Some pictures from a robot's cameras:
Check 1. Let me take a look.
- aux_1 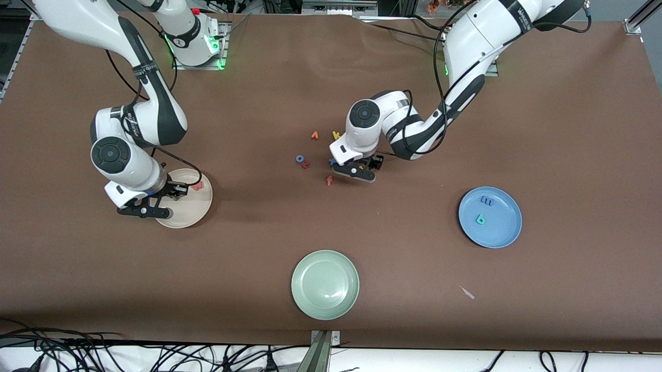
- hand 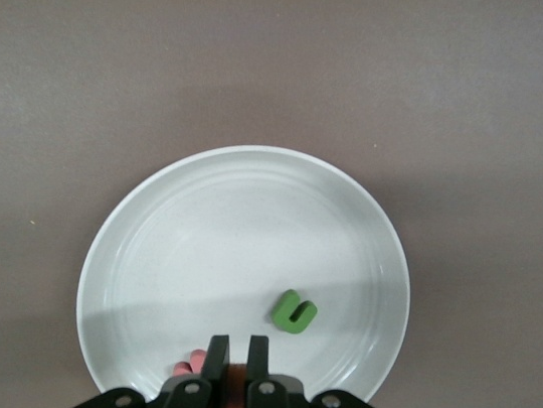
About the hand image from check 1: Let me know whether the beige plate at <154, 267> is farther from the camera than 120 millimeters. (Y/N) Y
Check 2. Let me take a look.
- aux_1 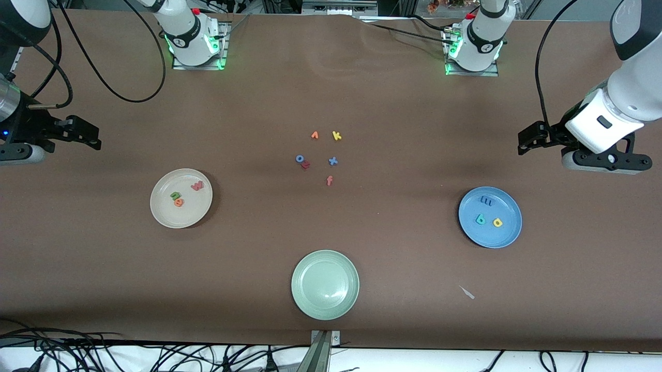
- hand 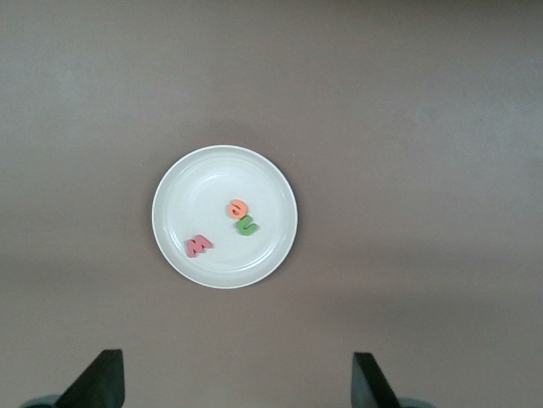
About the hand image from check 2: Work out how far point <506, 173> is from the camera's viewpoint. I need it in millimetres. Around 557 millimeters.
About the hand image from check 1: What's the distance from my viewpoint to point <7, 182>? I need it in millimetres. That's 224 millimeters.
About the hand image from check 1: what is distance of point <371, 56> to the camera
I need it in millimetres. Around 244 millimeters.
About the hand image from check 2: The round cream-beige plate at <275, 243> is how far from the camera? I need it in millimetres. It's about 551 millimeters away.
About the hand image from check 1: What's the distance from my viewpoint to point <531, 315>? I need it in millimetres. About 285 millimeters from the camera.
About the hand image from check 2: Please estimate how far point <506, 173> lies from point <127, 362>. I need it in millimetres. Best guess: 624 millimeters.
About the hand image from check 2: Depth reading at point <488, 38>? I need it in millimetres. It's 537 millimeters away.
